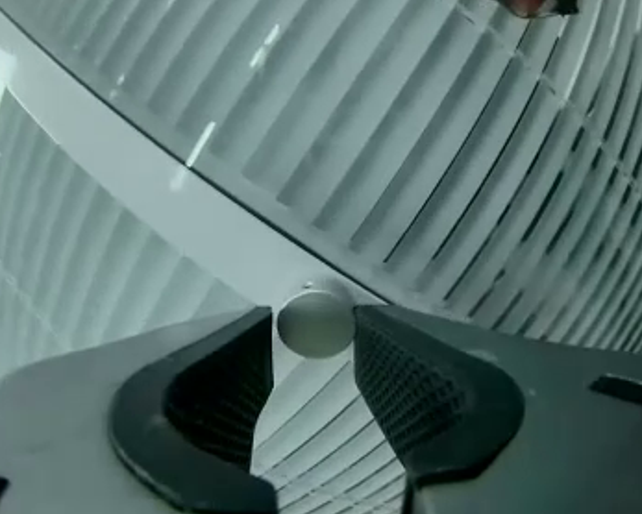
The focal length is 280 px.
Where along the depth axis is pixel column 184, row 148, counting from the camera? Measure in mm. Pixel column 184, row 148 sits about 136 mm away.
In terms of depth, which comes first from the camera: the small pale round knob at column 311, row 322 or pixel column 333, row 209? The small pale round knob at column 311, row 322 is closer to the camera.
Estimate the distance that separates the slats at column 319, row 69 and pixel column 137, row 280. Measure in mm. It comes to 173 mm.
